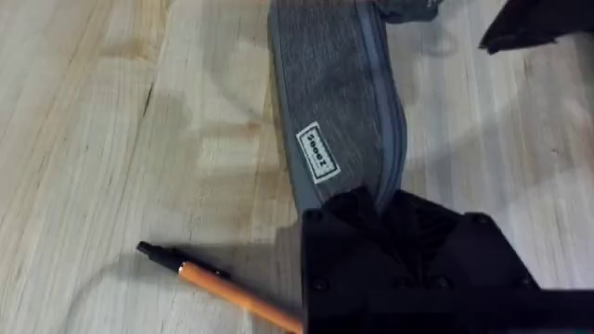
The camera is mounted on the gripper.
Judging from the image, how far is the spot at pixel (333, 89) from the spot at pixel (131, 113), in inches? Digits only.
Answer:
6.2
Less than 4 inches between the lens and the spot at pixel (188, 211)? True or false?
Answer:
False.
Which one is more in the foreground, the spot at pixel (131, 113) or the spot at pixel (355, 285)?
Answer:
spot at pixel (355, 285)
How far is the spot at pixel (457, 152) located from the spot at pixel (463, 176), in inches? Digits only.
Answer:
0.8
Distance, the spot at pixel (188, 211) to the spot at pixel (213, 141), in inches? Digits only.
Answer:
2.2
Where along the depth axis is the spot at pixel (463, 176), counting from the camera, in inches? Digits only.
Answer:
11.0
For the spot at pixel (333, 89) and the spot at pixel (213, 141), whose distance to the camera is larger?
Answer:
spot at pixel (213, 141)
